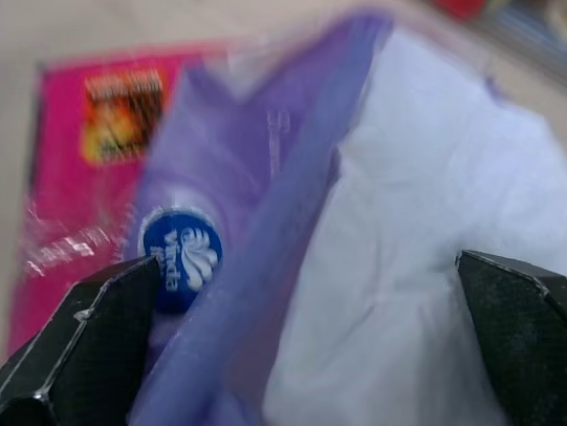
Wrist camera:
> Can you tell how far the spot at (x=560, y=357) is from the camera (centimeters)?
6.8 centimetres
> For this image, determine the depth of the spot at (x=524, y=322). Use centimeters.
7.6 centimetres
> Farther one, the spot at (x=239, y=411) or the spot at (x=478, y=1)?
the spot at (x=478, y=1)
